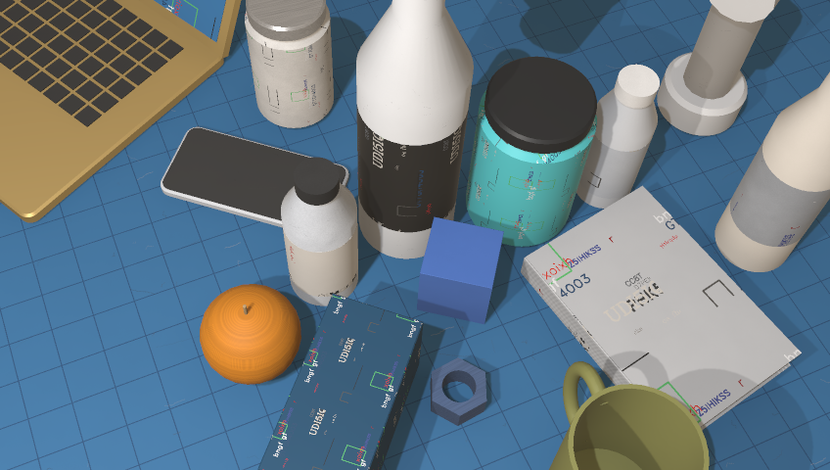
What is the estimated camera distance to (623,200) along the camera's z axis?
31.43 inches

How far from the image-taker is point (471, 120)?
0.862 m

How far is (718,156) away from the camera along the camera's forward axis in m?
0.853

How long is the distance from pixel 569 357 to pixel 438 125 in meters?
0.216

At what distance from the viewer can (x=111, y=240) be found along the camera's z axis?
0.788 meters

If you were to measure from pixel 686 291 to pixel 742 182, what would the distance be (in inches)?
3.59

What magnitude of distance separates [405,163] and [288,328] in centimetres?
14.0

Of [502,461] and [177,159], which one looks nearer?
[502,461]

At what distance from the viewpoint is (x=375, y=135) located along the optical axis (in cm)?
66.7

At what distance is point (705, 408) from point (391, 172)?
0.907 feet

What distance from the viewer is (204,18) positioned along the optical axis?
34.12 inches

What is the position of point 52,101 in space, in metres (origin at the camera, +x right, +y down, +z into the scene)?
(-0.303, -0.112, 0.841)

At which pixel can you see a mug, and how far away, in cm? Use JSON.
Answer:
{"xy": [626, 428], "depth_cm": 67.1}

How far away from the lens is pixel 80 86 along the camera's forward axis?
850 mm

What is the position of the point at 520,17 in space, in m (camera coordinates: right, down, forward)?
(0.097, -0.200, 0.927)

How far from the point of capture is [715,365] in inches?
28.62

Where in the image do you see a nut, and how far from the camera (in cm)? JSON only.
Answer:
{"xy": [464, 376], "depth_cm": 72.7}

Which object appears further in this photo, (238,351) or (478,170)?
(478,170)
